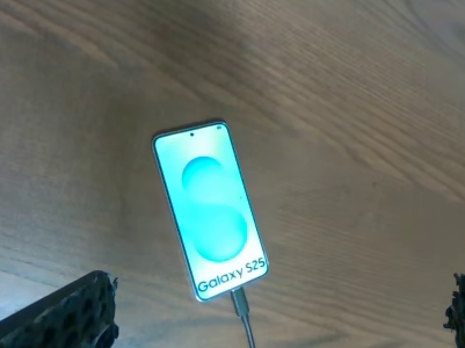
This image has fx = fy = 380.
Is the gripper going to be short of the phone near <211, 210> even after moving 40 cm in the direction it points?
no

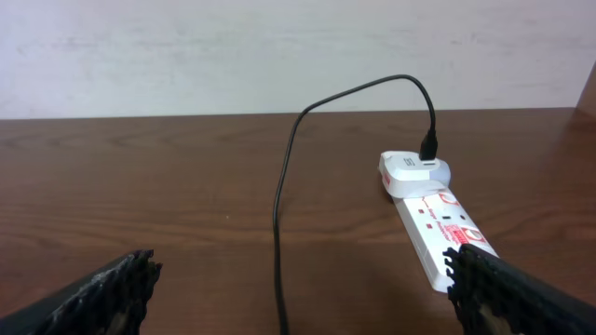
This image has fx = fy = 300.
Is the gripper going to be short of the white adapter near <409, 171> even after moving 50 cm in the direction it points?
no

